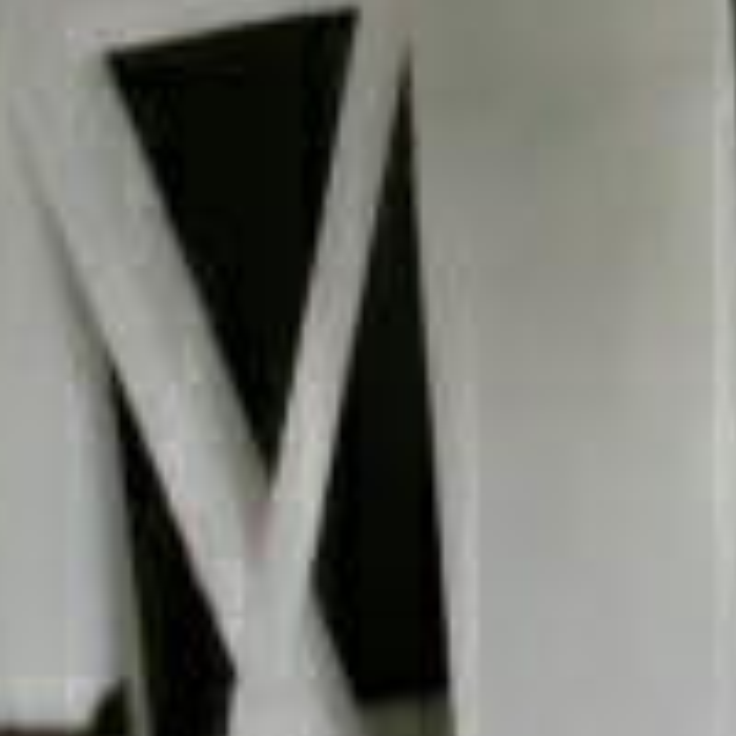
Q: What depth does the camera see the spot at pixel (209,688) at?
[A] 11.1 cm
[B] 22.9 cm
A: [B] 22.9 cm
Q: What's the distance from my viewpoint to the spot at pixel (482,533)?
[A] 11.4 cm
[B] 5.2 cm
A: [A] 11.4 cm
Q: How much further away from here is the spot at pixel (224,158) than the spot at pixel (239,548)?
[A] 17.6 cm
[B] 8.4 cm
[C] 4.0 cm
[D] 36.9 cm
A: [B] 8.4 cm
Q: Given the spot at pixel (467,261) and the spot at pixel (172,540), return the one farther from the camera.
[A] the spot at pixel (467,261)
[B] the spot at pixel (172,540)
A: [B] the spot at pixel (172,540)
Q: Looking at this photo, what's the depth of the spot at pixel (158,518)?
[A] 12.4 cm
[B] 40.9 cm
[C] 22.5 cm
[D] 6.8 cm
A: [C] 22.5 cm
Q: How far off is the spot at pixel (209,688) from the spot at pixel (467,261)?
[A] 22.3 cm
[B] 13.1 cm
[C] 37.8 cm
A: [B] 13.1 cm
